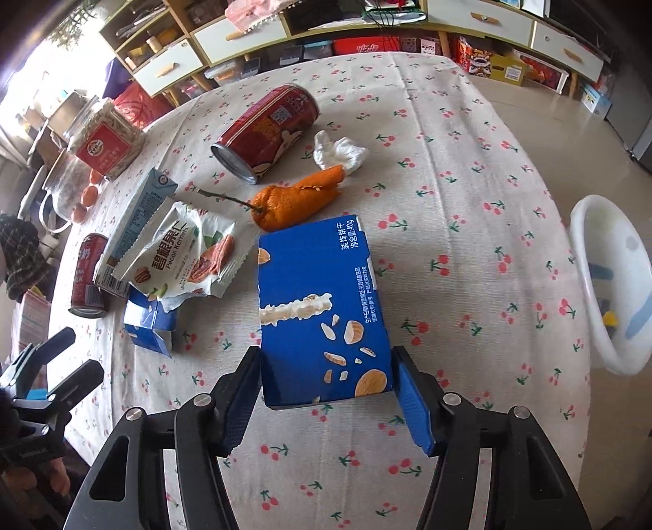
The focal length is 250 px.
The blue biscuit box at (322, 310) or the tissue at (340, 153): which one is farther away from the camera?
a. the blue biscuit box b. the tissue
b.
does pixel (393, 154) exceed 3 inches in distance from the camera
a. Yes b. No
a.
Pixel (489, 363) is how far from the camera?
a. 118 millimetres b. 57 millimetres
a.
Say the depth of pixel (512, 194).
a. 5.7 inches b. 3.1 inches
a.
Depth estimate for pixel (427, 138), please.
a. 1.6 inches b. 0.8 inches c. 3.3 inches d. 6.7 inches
d.
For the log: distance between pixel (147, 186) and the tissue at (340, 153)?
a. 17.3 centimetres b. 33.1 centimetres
a.
